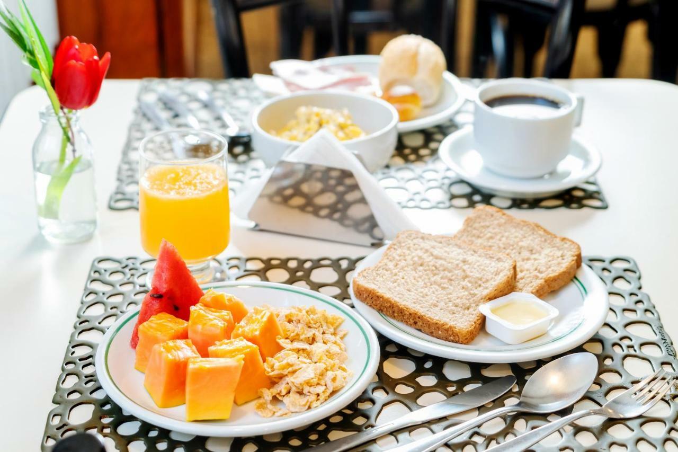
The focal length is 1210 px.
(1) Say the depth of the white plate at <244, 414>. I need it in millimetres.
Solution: 789
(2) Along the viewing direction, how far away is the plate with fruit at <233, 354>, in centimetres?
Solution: 79.1
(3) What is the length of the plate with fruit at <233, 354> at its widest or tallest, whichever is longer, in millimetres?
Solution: 189
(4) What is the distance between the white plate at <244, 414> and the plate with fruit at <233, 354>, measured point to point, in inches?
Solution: 1.6
